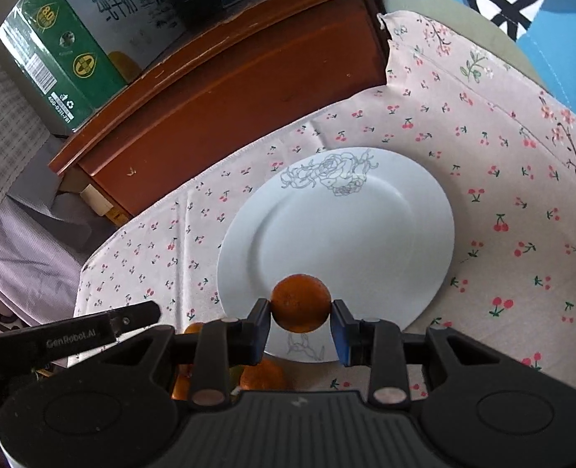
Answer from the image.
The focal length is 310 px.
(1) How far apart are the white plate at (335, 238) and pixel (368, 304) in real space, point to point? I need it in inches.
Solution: 2.7
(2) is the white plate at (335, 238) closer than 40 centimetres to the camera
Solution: yes
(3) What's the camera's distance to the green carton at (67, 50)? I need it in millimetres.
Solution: 237
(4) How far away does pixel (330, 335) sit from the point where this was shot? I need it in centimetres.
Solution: 20.0
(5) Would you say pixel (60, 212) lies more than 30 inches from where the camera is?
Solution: no
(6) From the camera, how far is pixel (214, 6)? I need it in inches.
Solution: 17.3
